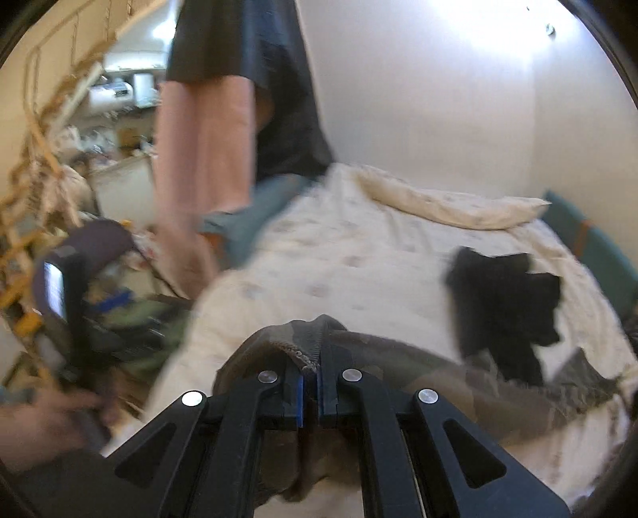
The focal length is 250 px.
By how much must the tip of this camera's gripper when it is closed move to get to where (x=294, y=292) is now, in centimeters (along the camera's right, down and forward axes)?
(-3.6, 3.0, 45.4)

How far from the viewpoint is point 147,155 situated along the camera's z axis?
1.933 meters

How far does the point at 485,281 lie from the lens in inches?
18.61

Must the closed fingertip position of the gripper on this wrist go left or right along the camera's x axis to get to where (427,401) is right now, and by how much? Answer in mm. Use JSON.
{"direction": "right", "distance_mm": 36}

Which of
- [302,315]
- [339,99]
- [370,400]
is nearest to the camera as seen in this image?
[370,400]

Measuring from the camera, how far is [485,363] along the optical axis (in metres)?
0.363

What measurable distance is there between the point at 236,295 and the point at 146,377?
296 millimetres

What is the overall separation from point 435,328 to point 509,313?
194mm

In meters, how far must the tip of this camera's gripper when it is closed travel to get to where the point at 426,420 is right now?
0.082

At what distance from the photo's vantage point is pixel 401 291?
58.5 centimetres

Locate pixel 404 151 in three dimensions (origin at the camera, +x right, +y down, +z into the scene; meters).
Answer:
(0.591, -0.703, 1.322)

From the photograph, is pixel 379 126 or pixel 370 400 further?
pixel 379 126

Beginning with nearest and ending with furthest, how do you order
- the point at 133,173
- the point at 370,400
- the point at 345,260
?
the point at 370,400 → the point at 345,260 → the point at 133,173

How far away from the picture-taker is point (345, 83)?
1.176 meters

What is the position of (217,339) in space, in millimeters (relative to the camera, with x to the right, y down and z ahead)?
(-192, 157, 474)

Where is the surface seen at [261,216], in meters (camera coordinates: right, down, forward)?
(-0.138, -0.141, 0.693)

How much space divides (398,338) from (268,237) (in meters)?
0.446

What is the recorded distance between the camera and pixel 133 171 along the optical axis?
1.813 meters

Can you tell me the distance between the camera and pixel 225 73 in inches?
19.13

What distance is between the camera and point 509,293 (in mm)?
444

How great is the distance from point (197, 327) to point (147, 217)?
2.196m

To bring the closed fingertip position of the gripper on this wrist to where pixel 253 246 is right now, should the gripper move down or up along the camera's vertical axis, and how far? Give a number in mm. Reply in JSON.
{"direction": "up", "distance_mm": 88}

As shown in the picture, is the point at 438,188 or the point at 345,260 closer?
the point at 345,260

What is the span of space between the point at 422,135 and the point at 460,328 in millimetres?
1260

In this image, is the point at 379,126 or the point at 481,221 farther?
the point at 379,126

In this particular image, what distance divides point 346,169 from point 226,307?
2.782ft

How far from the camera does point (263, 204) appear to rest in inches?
27.43
